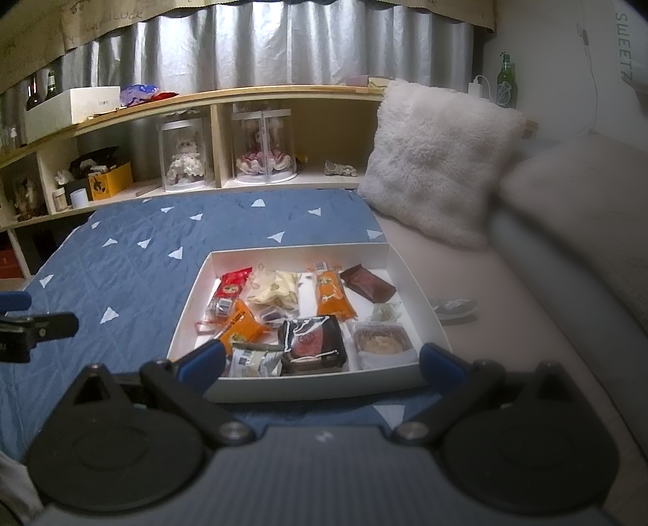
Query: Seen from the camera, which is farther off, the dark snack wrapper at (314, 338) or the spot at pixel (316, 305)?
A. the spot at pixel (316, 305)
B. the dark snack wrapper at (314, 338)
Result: A. the spot at pixel (316, 305)
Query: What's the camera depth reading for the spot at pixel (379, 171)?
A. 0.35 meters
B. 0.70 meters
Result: B. 0.70 meters
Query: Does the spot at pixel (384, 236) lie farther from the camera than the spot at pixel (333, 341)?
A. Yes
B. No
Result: A. Yes
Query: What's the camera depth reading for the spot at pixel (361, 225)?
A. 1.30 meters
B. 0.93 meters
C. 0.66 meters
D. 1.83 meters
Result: C. 0.66 meters
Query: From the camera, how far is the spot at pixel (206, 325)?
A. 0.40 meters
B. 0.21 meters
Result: A. 0.40 meters
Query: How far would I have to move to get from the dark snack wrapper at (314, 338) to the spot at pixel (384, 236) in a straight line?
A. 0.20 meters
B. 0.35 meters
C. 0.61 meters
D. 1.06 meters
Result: B. 0.35 meters
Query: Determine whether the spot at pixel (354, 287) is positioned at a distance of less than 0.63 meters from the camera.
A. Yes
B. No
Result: A. Yes
